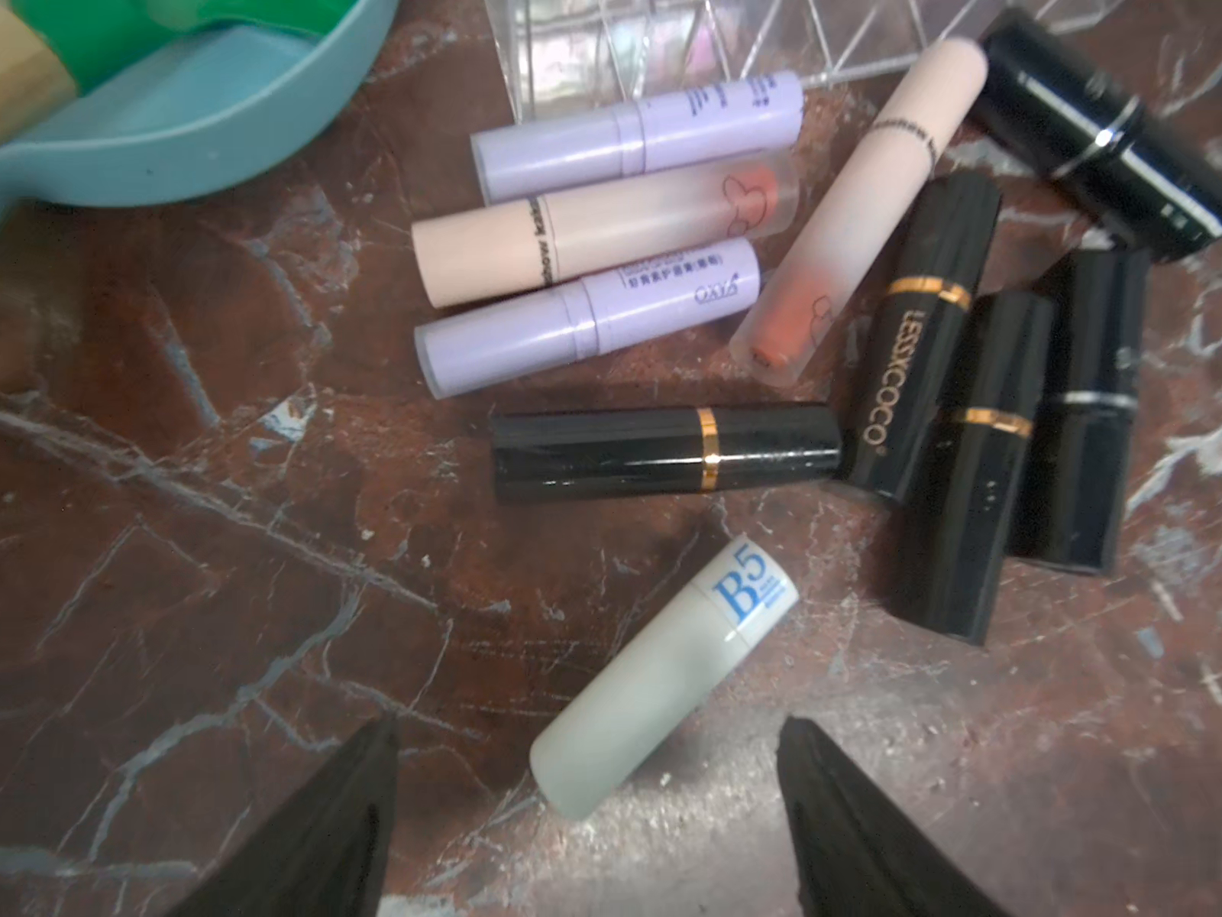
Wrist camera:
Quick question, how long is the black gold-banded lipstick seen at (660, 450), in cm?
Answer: 7.9 cm or so.
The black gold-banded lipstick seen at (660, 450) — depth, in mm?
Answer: Looks like 114 mm.
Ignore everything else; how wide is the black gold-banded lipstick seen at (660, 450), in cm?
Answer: Approximately 1.8 cm.
